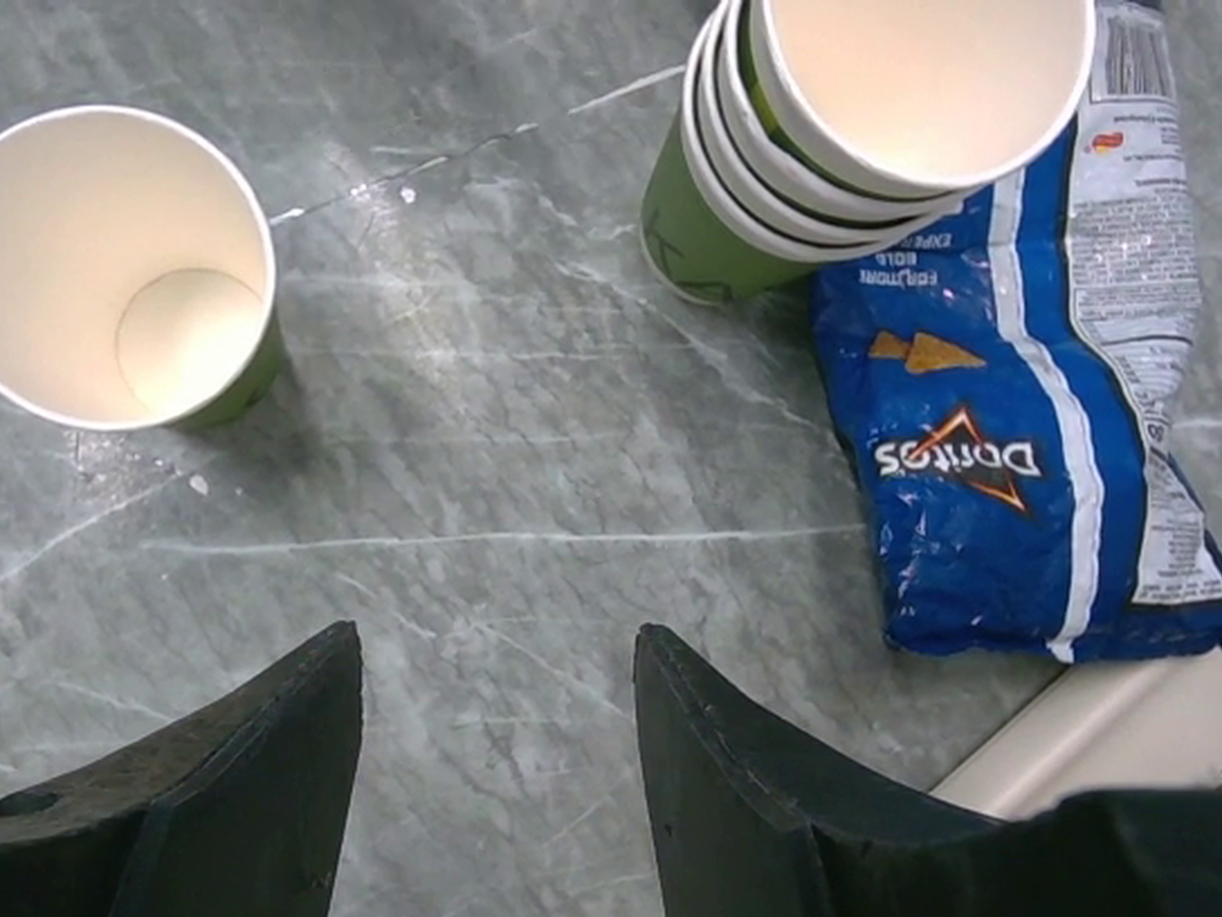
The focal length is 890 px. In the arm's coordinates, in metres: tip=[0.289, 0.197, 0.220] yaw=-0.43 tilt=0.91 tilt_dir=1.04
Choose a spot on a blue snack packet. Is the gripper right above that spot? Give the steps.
Blue snack packet: at (1002, 353)
Spot straight below the gripper: (454, 593)
Error right in the image ~ 0.214 m
Error up in the image ~ 0.095 m
Image right, in the arm's axes = (cos(yaw), sin(yaw)) = (cos(-0.43), sin(-0.43)) = (0.909, -0.417)
Image up, in the arm's axes = (-sin(yaw), cos(yaw)) = (0.417, 0.909)
Move = error right * image right + error up * image up = 0.214 * (0.909, -0.417) + 0.095 * (0.417, 0.909) = (0.234, -0.003) m
Target = tip + move = (0.289, 0.197) + (0.234, -0.003) = (0.523, 0.194) m
Distance to move = sqrt(0.234**2 + (-0.003)**2) = 0.234 m
Lined up (within 0.02 m)? 0.234 >= 0.02, so no
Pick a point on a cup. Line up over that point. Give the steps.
Cup: at (928, 100)
Spot straight below the gripper: (454, 593)
Error right in the image ~ 0.110 m
Error up in the image ~ 0.127 m
Image right, in the arm's axes = (cos(yaw), sin(yaw)) = (cos(-0.43), sin(-0.43)) = (0.909, -0.417)
Image up, in the arm's axes = (-sin(yaw), cos(yaw)) = (0.417, 0.909)
Move = error right * image right + error up * image up = 0.110 * (0.909, -0.417) + 0.127 * (0.417, 0.909) = (0.153, 0.070) m
Target = tip + move = (0.289, 0.197) + (0.153, 0.070) = (0.442, 0.267) m
Distance to move = sqrt(0.153**2 + 0.070**2) = 0.168 m
Already lined up (within 0.02 m)? 0.168 >= 0.02, so no
